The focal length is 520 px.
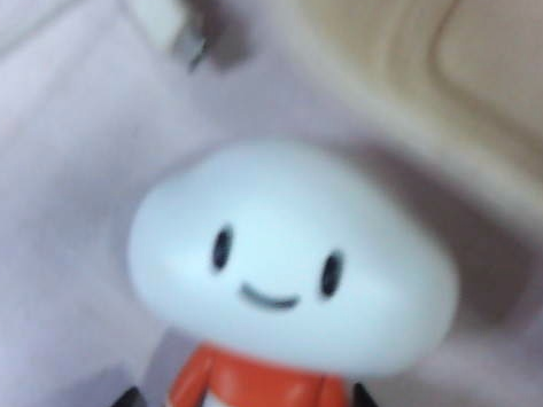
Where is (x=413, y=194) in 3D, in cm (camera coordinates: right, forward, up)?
(3.1, 11.3, 0.2)

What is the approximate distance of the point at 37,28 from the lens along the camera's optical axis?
0.135 metres

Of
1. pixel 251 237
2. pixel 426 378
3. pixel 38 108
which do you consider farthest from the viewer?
pixel 38 108

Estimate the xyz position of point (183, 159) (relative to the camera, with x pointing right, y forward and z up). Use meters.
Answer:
(-0.021, 0.123, 0.010)

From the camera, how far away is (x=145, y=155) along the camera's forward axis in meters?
0.124

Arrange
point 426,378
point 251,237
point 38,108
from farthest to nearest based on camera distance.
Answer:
point 38,108, point 426,378, point 251,237

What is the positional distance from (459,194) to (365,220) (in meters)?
0.036

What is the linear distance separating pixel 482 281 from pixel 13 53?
0.409 ft

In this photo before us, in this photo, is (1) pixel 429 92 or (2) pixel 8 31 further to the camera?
(2) pixel 8 31

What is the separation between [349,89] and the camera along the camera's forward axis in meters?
0.120

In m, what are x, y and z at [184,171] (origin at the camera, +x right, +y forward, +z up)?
(-0.020, 0.122, 0.007)

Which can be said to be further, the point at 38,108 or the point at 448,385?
the point at 38,108

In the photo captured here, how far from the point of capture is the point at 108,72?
13.0 centimetres

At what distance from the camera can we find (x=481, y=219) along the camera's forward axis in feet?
0.360

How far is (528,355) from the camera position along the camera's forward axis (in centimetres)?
10.3

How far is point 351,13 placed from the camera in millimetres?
123

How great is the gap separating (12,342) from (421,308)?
0.296ft

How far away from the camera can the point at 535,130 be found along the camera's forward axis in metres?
0.111

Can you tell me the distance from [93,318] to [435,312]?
7.4 cm

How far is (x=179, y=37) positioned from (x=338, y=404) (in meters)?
0.084

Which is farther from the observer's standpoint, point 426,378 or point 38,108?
point 38,108

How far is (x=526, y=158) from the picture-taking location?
0.111 meters

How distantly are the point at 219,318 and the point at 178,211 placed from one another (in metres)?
0.020
